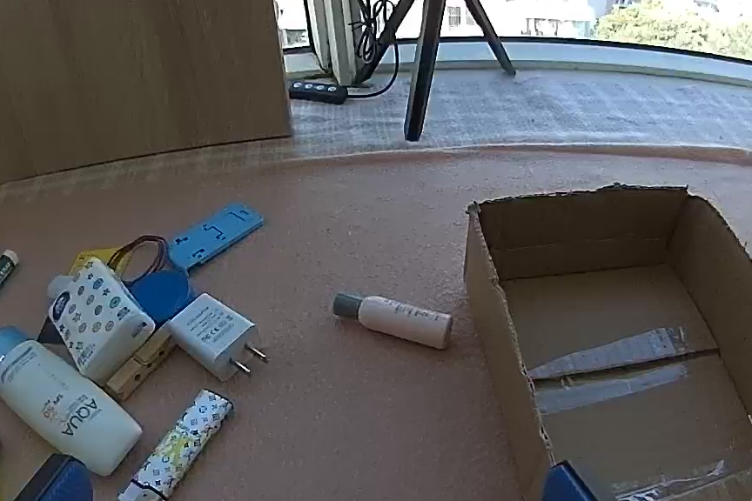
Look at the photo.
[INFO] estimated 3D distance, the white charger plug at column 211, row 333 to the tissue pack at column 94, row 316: 7.8 centimetres
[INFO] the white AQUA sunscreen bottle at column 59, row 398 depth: 28.6 centimetres
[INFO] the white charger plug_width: 5.1 centimetres
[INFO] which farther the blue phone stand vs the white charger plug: the blue phone stand
